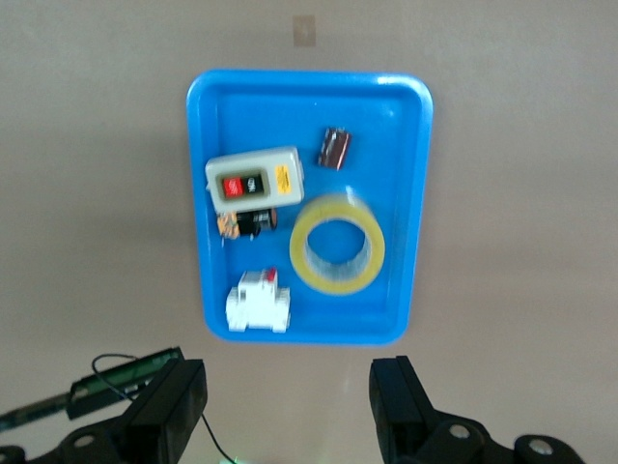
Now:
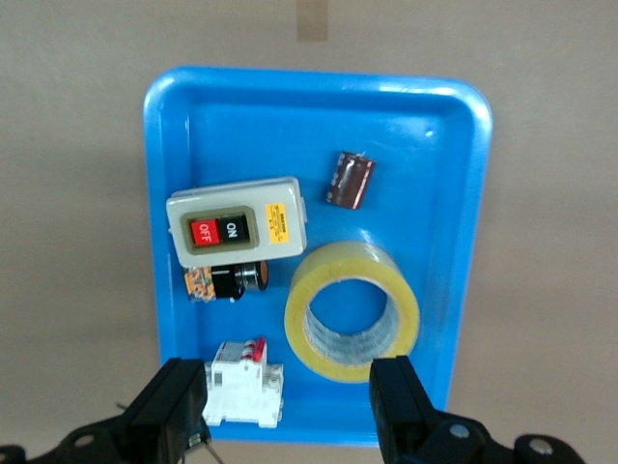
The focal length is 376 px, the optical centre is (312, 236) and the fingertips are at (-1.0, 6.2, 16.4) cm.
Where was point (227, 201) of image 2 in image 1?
[247, 164]
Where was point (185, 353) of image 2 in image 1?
[218, 280]
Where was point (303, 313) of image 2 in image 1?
[302, 244]
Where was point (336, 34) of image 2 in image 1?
[322, 41]
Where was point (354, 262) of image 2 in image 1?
[338, 207]
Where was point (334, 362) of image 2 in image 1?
[326, 280]
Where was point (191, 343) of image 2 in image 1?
[222, 272]
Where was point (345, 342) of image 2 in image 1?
[334, 268]
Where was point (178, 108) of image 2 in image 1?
[210, 99]
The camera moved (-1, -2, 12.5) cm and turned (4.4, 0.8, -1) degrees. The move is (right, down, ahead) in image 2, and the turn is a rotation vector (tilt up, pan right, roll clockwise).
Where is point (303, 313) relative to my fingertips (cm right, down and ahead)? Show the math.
In image 1: (302, 244)
Lens distortion: small
Without the rotation = (302, 244) rotated by (-4.4, -0.8, 1) degrees = (296, 273)
Shift in y = 273 - 313 = -40 px
Pixels from centre = 273 - 236 = 37 px
Depth = (focal length * move down - pixels from centre * move ahead) / shift = (376 * (-2) - 37 * 12.5) / (-40) = (-752 - 462.5) / (-40) = -1214.5 / (-40) = 30.4 cm
Right of the camera = (x - centre x) * depth / focal length = (303 - 312) * 30.4 / 376 = -0.7 cm
Down from the camera = (y - centre y) * depth / focal length = (313 - 236) * 30.4 / 376 = 6.2 cm
Offset = (right, down, depth) - fingertips = (-0.7, 6.2, 30.4) - (-1.0, 6.2, 16.4) = (0.3, 0.0, 14.0) cm
Is that point where the fingertips would close? no
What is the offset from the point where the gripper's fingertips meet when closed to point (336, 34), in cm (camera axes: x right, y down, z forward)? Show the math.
In image 1: (322, 41)
Lens distortion: small
Without the rotation = (322, 41) rotated by (-4.4, -0.8, 1) degrees = (320, 77)
Shift in y = 77 - 34 = 43 px
Pixels from centre = 77 - 236 = -159 px
Depth = (focal length * move down - pixels from centre * move ahead) / shift = (376 * (-2) - (-159) * 12.5) / 43 = (-752 - (-1987.5)) / 43 = 1235.5 / 43 = 28.7 cm
Right of the camera = (x - centre x) * depth / focal length = (336 - 312) * 28.7 / 376 = 1.8 cm
Down from the camera = (y - centre y) * depth / focal length = (34 - 236) * 28.7 / 376 = -15.4 cm
Offset = (right, down, depth) - fingertips = (1.8, -15.4, 28.7) - (-1.0, 6.2, 16.4) = (2.8, -21.6, 12.3) cm
Is that point where the fingertips would close? no
